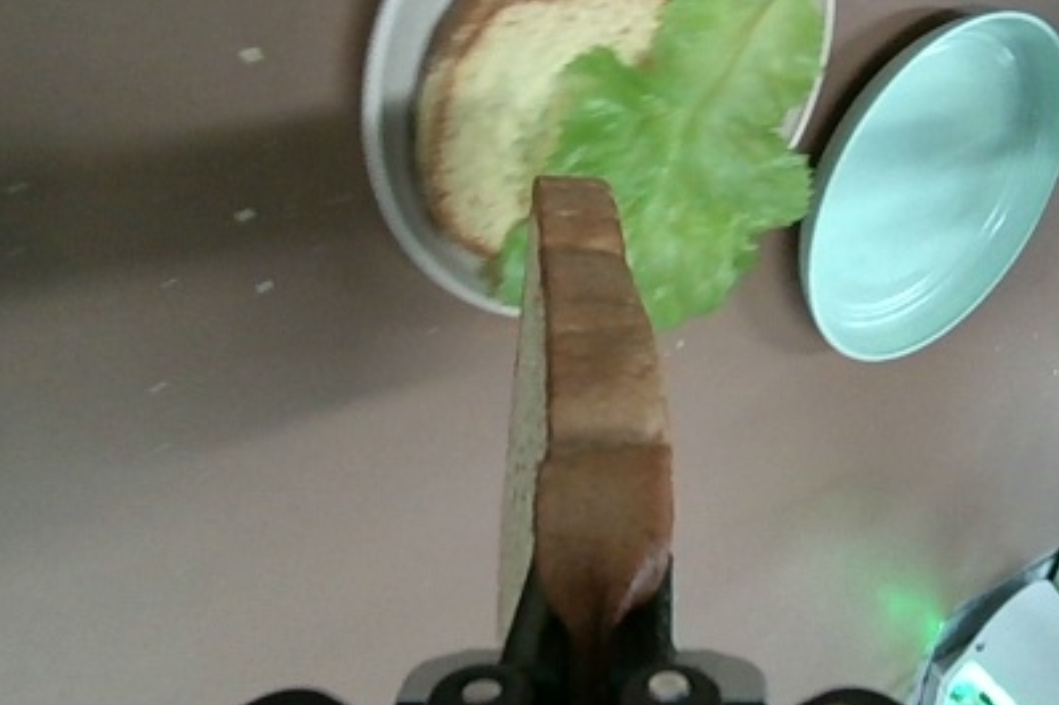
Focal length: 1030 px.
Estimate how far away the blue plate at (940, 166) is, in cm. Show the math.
True size ≈ 19.6 cm
Edges: (838, 347), (1031, 16)
Size in pixels = √((1031 - 838)² + (347 - 16)²) = 383 px
Depth = focal length · true size / size in pixels = 1030 · 19.6 / 383 = 52.7 cm
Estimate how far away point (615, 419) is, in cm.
14.9
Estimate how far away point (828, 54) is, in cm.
47.2
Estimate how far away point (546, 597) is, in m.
0.139
